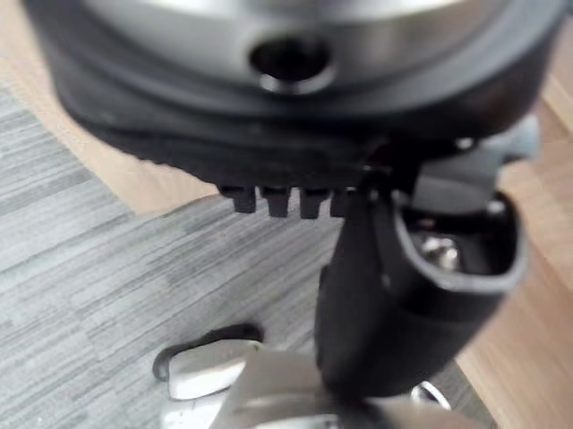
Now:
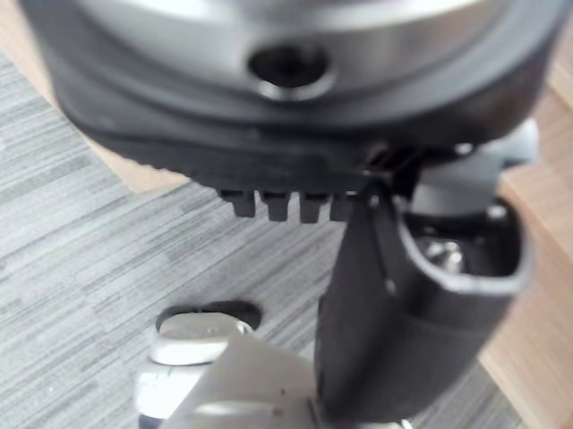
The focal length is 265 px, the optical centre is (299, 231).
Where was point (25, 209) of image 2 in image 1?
[19, 224]
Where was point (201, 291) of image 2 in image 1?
[201, 318]
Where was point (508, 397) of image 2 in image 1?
out of view
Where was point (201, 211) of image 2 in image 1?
[204, 232]
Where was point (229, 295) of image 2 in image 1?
[229, 322]
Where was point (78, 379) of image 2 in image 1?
[68, 409]
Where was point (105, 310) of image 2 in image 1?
[99, 336]
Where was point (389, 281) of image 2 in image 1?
on the gripper
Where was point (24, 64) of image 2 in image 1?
[31, 98]
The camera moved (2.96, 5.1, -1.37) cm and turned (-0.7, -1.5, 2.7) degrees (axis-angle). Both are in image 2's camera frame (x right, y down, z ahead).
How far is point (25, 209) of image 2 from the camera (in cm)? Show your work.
In image 1: (19, 224)
Lens distortion: small
Without the rotation = (19, 224) rotated by (0.7, 1.5, -2.7) degrees = (33, 234)
Shift in y = 234 - 209 = 25 px
Pixels from centre = 234 - 231 = 3 px
Depth = (focal length * move down - pixels from centre * move ahead) / shift = (265 * 5.1 - 3 * (-1.37)) / 25 = (1351.5 - (-4.11)) / 25 = 1355.61 / 25 = 54.2 cm
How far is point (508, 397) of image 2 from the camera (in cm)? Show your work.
In image 1: out of view, so can't triangulate
Depth by eye: about 62.9 cm
